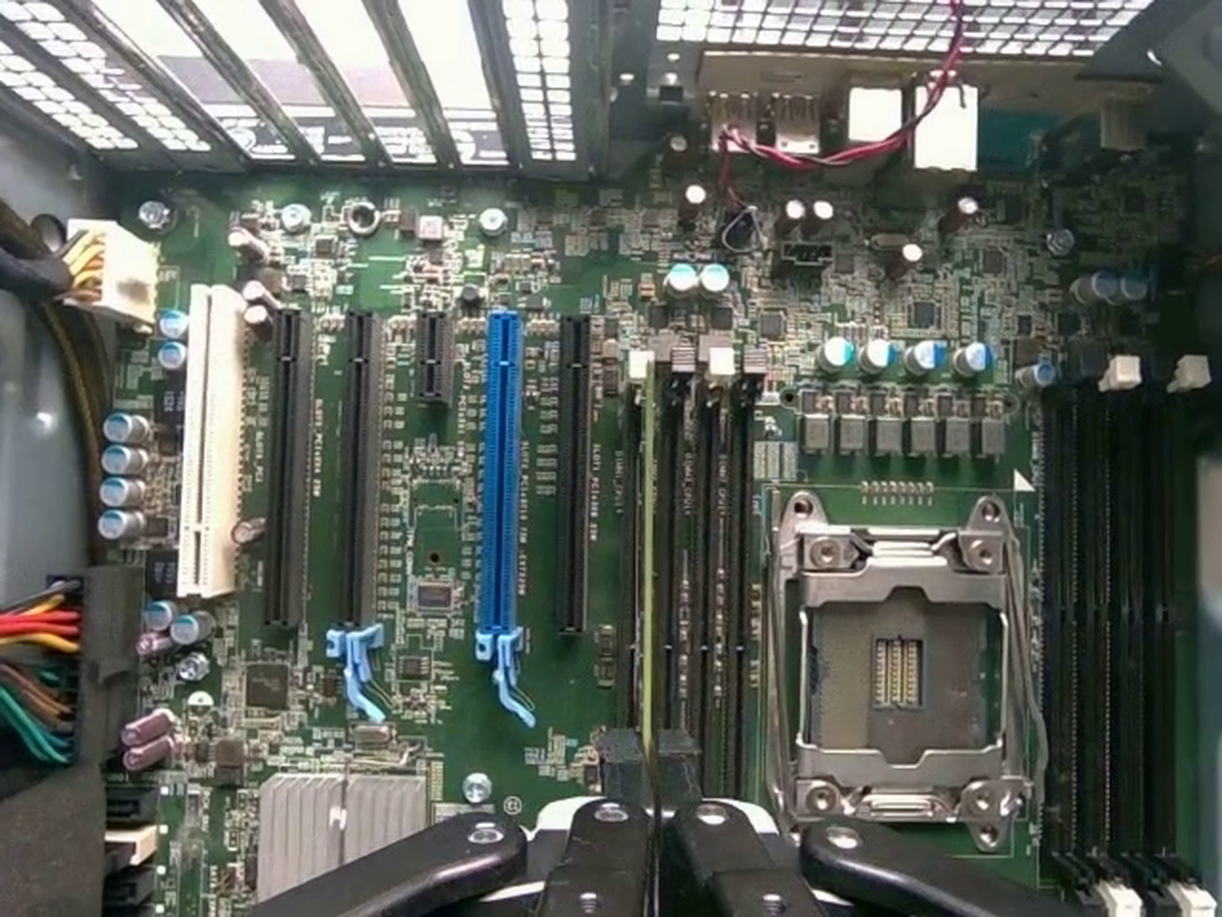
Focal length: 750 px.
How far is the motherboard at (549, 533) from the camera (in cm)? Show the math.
Actual span ≈ 32.1 cm
Endpoints: (114, 549), (1190, 510)
Span in pixels = sqrt((1190 - 114)^2 + (549 - 510)^2) = 1077 px
Depth = focal length * actual span / span in pixels = 750 * 32.1 / 1077 = 22.4 cm
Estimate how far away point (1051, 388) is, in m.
0.224
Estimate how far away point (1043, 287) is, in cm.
22.8
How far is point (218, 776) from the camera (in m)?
0.217
